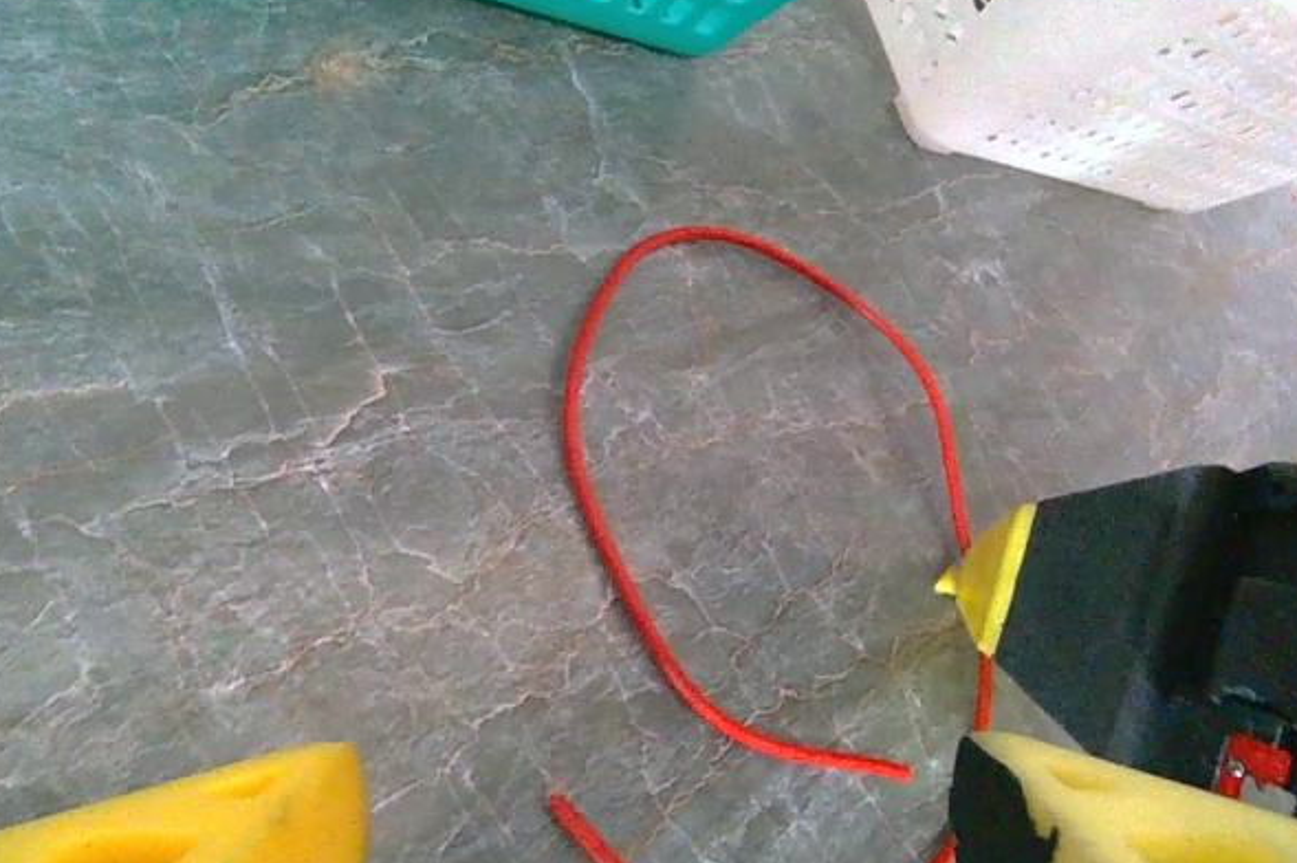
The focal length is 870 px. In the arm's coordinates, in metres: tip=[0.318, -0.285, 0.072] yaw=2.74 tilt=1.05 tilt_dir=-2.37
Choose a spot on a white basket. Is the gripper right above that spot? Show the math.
White basket: pixel (1168, 69)
Going straight down, the gripper lands at: (458, 824)
Offset right in the picture ≈ 0.160 m
Offset up in the picture ≈ 0.196 m
Picture right, in the arm's axes = (cos(yaw), sin(yaw)) = (cos(2.74), sin(2.74)) = (-0.920, 0.391)
Picture up, in the arm's axes = (-sin(yaw), cos(yaw)) = (-0.391, -0.920)
Move = offset right * picture right + offset up * picture up = 0.160 * (-0.920, 0.391) + 0.196 * (-0.391, -0.920) = (-0.224, -0.118) m
Target = tip + move = (0.318, -0.285) + (-0.224, -0.118) = (0.094, -0.403) m
Distance to move = sqrt((-0.224)^2 + (-0.118)^2) = 0.253 m
Lined up (within 0.02 m)? 0.253 >= 0.02, so no
